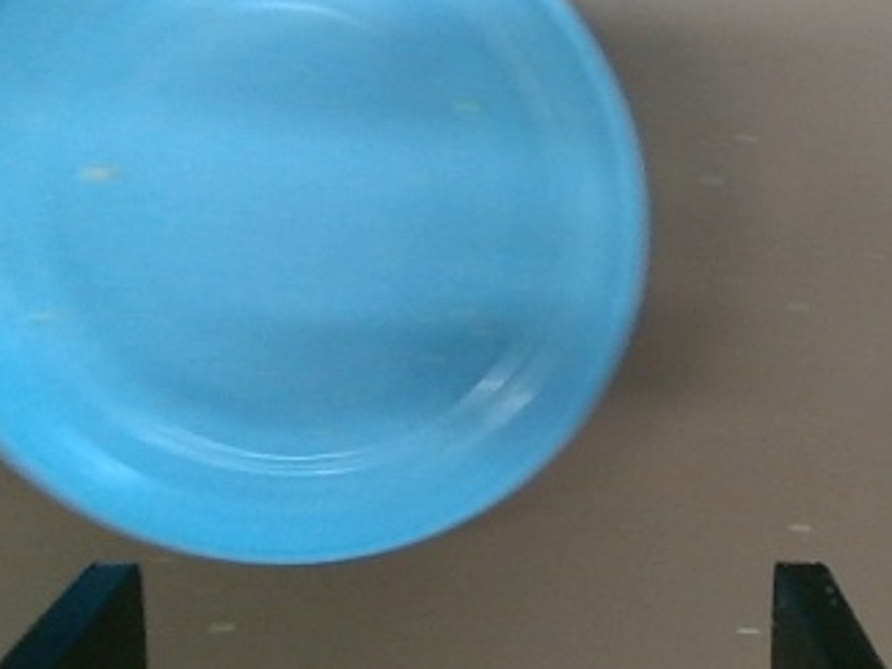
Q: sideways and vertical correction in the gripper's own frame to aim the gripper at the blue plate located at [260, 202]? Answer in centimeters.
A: Left: 6.6 centimeters / up: 4.5 centimeters.
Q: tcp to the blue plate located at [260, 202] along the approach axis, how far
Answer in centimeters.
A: 14.2 centimeters.
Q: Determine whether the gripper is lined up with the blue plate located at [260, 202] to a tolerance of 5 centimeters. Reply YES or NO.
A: NO.
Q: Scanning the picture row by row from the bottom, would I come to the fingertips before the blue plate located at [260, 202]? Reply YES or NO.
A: YES.
